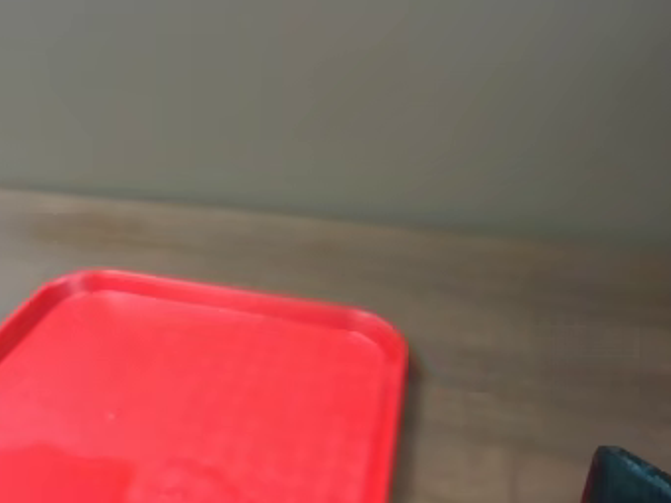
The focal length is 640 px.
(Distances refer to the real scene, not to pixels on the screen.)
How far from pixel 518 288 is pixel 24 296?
0.423 metres

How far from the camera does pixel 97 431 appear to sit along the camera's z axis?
0.397 m

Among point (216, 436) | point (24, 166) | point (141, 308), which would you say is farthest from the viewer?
point (24, 166)

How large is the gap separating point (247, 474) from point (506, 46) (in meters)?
0.419

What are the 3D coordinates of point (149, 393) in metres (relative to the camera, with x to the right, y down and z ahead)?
(-0.128, 0.097, 0.430)

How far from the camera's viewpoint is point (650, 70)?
572 millimetres

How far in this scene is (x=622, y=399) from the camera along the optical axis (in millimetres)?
457

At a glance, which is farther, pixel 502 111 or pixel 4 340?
pixel 502 111

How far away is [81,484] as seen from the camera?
14.27 inches

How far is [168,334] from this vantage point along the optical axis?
484 mm

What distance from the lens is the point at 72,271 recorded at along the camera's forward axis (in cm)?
55.9

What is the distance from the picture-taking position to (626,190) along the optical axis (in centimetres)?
62.7

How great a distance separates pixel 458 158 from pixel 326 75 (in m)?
0.150

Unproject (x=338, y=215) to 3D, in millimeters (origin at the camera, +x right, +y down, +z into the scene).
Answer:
(2, -37, 671)

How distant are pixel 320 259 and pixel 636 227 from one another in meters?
0.308

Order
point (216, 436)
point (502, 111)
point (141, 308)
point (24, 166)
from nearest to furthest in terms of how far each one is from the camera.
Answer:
point (216, 436), point (141, 308), point (502, 111), point (24, 166)

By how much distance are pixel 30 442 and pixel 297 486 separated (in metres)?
0.169

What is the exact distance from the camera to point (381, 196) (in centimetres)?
65.5

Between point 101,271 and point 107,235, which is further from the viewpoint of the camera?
point 107,235

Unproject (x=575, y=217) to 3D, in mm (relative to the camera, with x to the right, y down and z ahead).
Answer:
(232, -33, 646)

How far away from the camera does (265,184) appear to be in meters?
0.661

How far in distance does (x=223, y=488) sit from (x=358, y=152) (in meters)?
0.365

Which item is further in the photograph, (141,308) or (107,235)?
(107,235)
